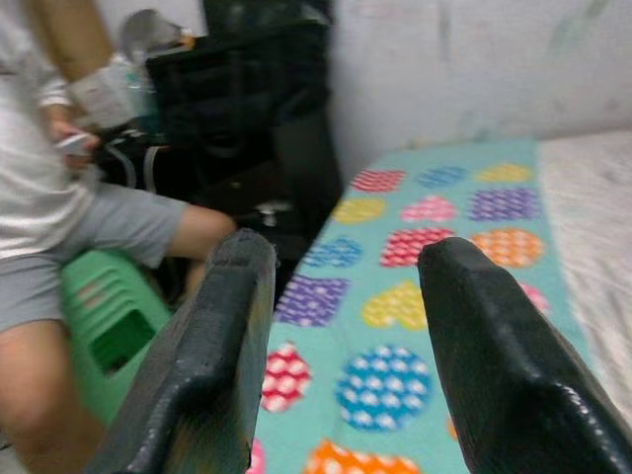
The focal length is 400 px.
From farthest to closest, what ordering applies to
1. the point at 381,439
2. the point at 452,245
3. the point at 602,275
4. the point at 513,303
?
the point at 602,275
the point at 381,439
the point at 452,245
the point at 513,303

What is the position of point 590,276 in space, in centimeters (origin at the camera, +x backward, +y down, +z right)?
(-59.3, 6.3, 40.4)

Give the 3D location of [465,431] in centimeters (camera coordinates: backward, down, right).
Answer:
(-7.6, 3.8, 2.8)

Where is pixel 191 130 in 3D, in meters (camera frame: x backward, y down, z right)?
(-1.073, -0.274, -0.337)

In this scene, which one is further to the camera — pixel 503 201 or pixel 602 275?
pixel 503 201

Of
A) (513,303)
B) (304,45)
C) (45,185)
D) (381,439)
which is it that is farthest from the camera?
(304,45)

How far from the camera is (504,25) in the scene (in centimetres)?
102.9

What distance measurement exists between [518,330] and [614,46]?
122.7cm

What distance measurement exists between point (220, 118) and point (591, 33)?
927 millimetres

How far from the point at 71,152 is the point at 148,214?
20.3 cm

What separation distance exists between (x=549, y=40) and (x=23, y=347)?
4.276ft

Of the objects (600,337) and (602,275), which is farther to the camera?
(602,275)

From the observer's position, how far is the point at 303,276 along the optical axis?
79.1cm

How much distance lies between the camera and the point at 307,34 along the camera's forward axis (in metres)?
0.971

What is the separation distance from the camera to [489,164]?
3.352 ft

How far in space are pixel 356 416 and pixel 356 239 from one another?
17.02 inches

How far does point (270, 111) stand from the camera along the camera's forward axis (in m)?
0.962

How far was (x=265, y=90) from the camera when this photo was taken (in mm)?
944

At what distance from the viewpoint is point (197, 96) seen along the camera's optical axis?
1012 mm

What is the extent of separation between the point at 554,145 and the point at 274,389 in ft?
3.073

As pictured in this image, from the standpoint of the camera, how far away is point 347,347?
59.2cm

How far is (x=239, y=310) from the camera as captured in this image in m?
0.064

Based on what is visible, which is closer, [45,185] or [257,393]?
[257,393]
